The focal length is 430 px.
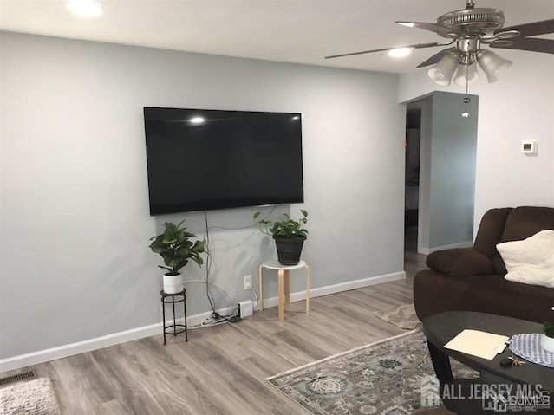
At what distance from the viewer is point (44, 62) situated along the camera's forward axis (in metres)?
3.03

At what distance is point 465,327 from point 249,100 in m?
2.59

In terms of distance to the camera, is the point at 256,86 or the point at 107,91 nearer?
the point at 107,91

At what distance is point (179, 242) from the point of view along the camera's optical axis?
3298 millimetres

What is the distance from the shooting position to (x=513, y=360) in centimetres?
191

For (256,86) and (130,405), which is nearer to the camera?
(130,405)

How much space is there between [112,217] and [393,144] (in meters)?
3.12

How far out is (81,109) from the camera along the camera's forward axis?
3.18 m

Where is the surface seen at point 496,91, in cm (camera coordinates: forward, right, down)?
(394, 200, -106)

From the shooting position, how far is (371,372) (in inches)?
113

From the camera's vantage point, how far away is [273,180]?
3982 mm

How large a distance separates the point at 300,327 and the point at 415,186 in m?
4.30

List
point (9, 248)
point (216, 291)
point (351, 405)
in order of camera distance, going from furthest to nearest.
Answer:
point (216, 291)
point (9, 248)
point (351, 405)

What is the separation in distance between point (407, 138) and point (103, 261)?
5517 millimetres

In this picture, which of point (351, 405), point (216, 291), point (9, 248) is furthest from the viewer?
point (216, 291)

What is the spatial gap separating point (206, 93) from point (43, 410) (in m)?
2.57

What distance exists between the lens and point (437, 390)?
2610 mm

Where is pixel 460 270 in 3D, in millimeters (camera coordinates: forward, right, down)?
(3377, 1440, 496)

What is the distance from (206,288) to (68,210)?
133cm

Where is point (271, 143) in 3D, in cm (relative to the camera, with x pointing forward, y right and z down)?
(395, -5, -59)

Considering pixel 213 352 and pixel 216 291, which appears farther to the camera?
pixel 216 291

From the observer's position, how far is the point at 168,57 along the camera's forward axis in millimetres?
3485

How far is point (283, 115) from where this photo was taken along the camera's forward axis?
13.1 ft
